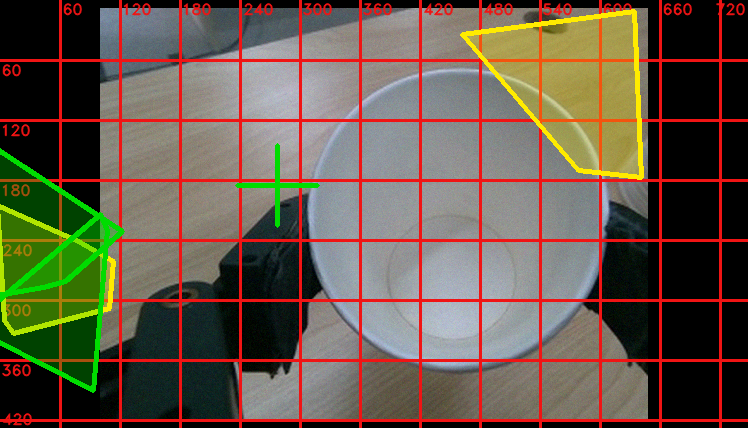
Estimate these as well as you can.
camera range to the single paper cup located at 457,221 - 5.8 inches
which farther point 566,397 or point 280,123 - point 280,123
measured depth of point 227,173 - 9.5 inches
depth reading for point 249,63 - 12.3 inches
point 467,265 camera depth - 5.3 inches
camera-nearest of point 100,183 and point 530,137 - point 530,137
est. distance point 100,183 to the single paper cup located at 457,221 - 8.5 inches
